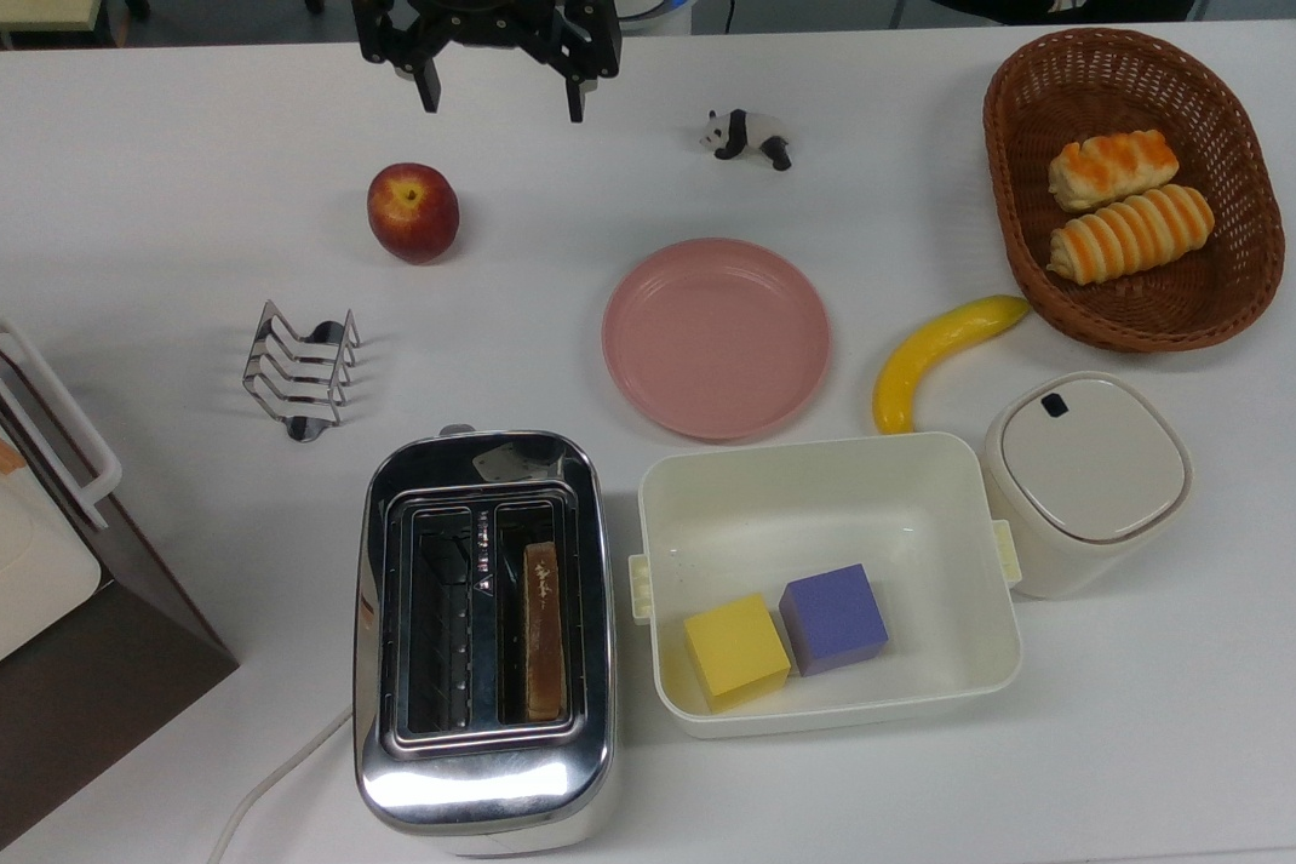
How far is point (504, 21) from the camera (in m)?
0.60
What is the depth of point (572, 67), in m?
0.64
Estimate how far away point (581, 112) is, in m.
0.68
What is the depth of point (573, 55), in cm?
64.8
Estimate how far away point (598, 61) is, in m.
0.63
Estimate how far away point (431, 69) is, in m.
0.68
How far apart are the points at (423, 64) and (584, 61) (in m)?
0.10
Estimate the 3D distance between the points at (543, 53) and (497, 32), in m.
0.03
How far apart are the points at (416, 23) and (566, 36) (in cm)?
9.0
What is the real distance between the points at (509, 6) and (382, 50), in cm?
9.0
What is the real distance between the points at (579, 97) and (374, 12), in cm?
12.8
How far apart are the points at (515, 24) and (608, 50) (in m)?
0.06
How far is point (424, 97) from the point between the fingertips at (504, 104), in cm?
5.0
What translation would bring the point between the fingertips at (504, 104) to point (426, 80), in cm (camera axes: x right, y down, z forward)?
-4.3, -0.7, -2.6
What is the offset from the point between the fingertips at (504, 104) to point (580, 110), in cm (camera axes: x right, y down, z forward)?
5.0, 0.7, -1.0
